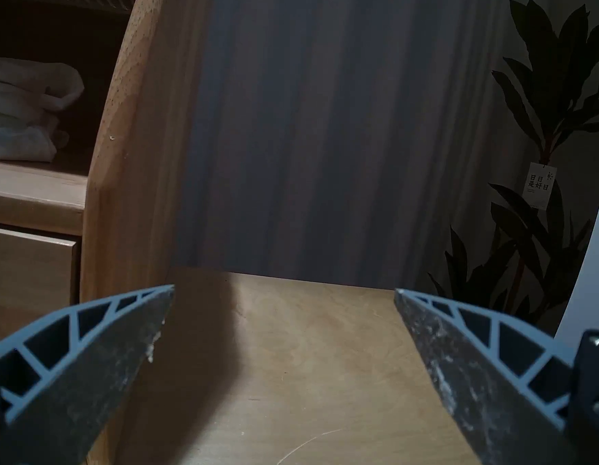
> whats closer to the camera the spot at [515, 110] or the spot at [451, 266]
Closer: the spot at [515, 110]
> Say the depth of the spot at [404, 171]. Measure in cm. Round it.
The camera is 110 centimeters from the spot at [404, 171].
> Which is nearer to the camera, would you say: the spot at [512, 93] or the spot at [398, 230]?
The spot at [512, 93] is the nearer one.
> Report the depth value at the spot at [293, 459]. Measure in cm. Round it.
Around 23 centimeters.
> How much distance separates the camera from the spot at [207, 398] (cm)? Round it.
I'd estimate 27 centimeters.
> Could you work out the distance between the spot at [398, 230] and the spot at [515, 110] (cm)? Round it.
Somewhere around 53 centimeters.
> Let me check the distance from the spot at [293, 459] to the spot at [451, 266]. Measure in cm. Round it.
Approximately 104 centimeters.
